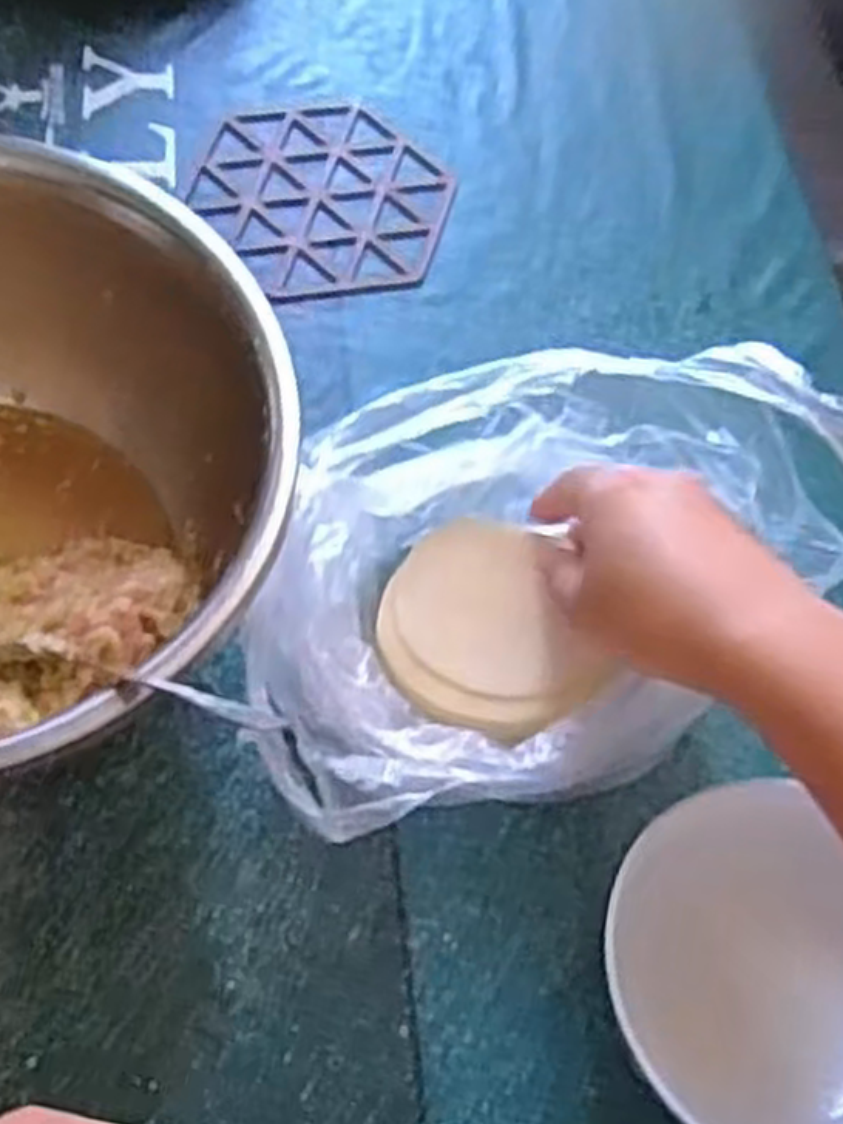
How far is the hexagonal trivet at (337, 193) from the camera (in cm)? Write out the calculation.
Edges: (185, 198), (454, 198)
Physical size: about 13.4 cm
Apparent size = 454 - 185 = 269 px
Focal length: about 1200 px
Distance from the camera = focal length * physical size / apparent size = 1200 * 13.4 / 269 = 59.8 cm
